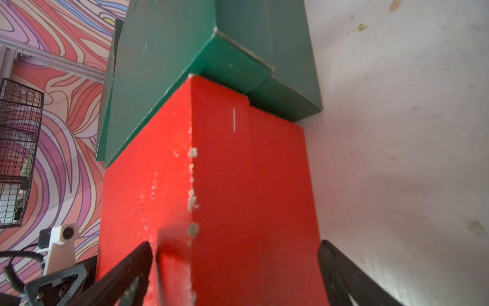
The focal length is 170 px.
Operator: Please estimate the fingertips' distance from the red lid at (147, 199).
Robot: 2.7 inches.
